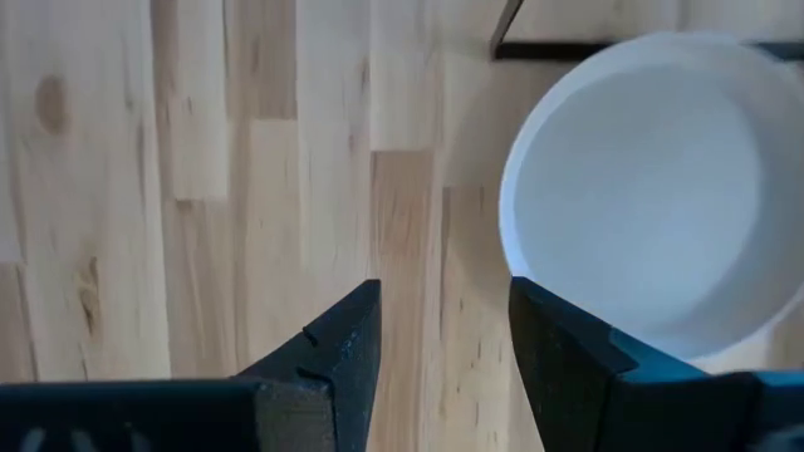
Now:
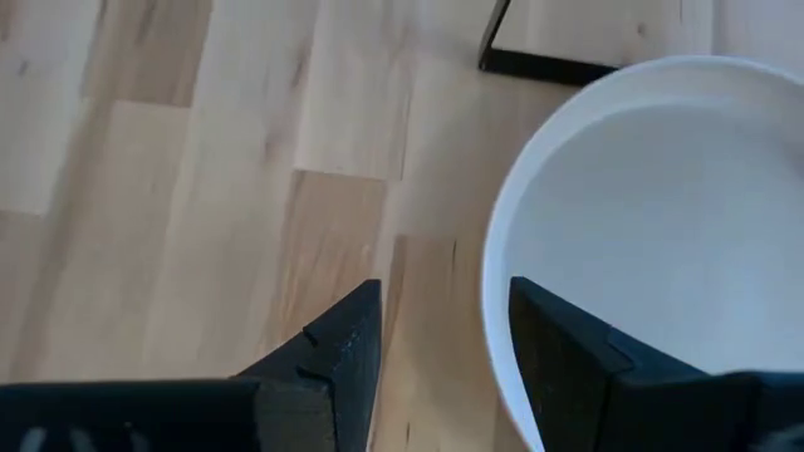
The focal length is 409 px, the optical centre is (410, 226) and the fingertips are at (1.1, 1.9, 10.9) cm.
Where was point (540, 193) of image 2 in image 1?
[541, 151]
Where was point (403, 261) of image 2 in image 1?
[449, 204]
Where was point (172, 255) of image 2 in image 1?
[306, 220]
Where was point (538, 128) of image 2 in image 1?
[538, 102]
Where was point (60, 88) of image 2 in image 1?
[214, 116]
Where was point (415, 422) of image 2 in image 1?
[465, 299]
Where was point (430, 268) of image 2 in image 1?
[467, 206]
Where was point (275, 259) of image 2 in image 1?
[368, 213]
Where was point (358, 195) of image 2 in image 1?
[414, 163]
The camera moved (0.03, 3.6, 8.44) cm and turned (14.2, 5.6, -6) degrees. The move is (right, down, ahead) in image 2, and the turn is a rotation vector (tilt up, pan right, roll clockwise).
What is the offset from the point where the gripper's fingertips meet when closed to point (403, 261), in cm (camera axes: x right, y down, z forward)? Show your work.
Match in image 1: (449, 204)
Lens distortion: small
Without the rotation = (449, 204) rotated by (-14.2, -5.6, 6) degrees = (406, 308)
Parallax in y = 308 − 261 = 47 px
Pixels from centre = 308 − 226 = 82 px
Depth = (focal length × move down − pixels from centre × move ahead) / parallax = (409 × 3.6 − 82 × 8.44) / 47 = (1472.4 − 692.08) / 47 = 780.32 / 47 = 16.6 cm
Right of the camera = (x − centre x) × depth / focal length = (403 − 410) × 16.6 / 409 = -0.3 cm
Down from the camera = (y − centre y) × depth / focal length = (261 − 226) × 16.6 / 409 = 1.4 cm
Offset = (right, down, depth) − fingertips = (-0.3, 1.4, 16.6) − (1.1, 1.9, 10.9) = (-1.4, -0.5, 5.7) cm
Between the fingers? no
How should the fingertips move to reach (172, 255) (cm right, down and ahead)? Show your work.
Match in image 1: (306, 220)
Lens distortion: small
Without the rotation = (306, 220) rotated by (-14.2, -5.6, 6) degrees = (255, 311)
Parallax in x = 255 − 172 = 83 px
Pixels from centre = 255 − 410 = -155 px
Depth = (focal length × move right − pixels from centre × move ahead) / parallax = (409 × 0.03 − (-155) × 8.44) / 83 = (12.27 − (-1308.2)) / 83 = 1320.47 / 83 = 15.9 cm
Right of the camera = (x − centre x) × depth / focal length = (172 − 410) × 15.9 / 409 = -9.3 cm
Down from the camera = (y − centre y) × depth / focal length = (255 − 226) × 15.9 / 409 = 1.1 cm
Offset = (right, down, depth) − fingertips = (-9.3, 1.1, 15.9) − (1.1, 1.9, 10.9) = (-10.4, -0.8, 5.0) cm
Between the fingers? no
